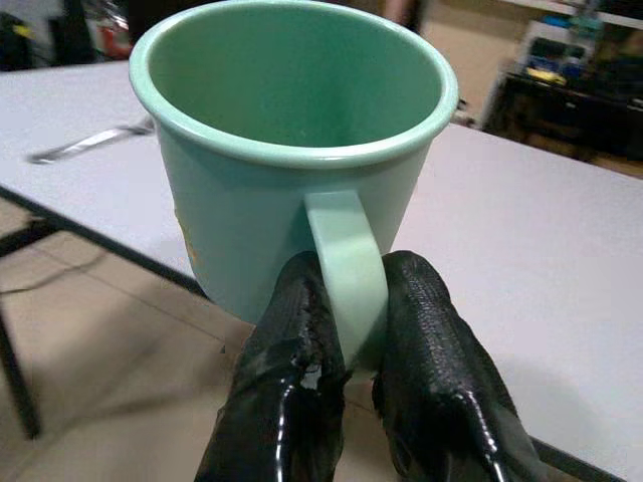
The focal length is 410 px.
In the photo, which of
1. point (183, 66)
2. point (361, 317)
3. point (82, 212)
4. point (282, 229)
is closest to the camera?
point (361, 317)

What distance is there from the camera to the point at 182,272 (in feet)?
0.970

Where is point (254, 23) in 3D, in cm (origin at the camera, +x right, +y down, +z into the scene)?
(-2.1, -6.6, 12.6)

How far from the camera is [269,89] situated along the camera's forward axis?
0.478ft

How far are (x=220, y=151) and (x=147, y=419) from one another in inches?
35.75

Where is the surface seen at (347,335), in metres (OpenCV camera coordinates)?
(0.004, 0.018, 0.071)

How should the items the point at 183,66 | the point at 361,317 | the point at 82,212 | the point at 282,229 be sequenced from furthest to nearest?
the point at 82,212 → the point at 183,66 → the point at 282,229 → the point at 361,317

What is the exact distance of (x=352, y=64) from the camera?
136 mm

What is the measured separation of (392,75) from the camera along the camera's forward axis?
0.416 ft

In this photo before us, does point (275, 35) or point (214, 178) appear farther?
point (275, 35)

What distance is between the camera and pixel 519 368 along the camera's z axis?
0.271 metres

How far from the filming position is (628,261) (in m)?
0.425

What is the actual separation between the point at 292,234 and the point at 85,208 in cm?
31.2

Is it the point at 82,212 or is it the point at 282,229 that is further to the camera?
the point at 82,212

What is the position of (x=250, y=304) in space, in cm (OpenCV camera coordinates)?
(-2.2, 2.1, 12.6)

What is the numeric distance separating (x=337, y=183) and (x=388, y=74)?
62 millimetres

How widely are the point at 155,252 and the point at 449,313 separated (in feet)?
0.921

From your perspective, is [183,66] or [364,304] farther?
[183,66]

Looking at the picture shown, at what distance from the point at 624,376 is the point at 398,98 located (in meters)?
0.275

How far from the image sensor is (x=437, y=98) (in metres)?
0.104

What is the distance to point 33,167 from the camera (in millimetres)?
382

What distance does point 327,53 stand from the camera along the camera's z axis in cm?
13.7
